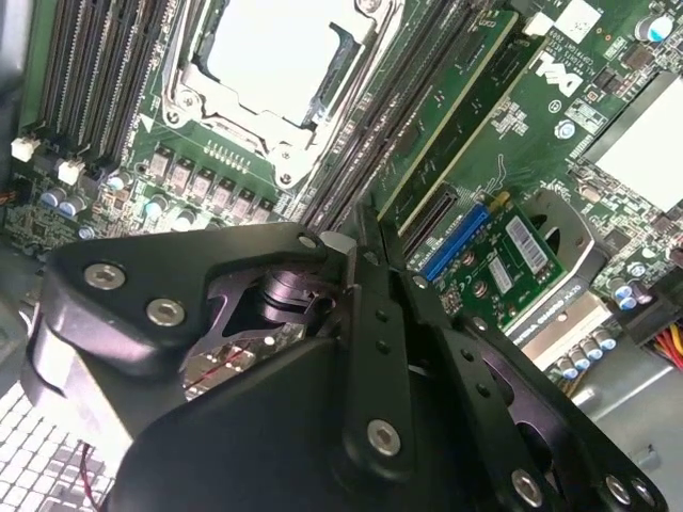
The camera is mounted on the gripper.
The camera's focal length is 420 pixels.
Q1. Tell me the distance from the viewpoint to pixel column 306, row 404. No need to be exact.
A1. About 3 inches

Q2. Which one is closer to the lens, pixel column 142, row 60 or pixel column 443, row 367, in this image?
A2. Pixel column 443, row 367

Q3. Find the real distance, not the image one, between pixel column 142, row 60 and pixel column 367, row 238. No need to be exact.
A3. About 5 inches

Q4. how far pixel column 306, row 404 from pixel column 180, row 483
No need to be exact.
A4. About 1 inch

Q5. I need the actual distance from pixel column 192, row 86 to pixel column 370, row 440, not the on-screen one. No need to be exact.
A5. About 6 inches

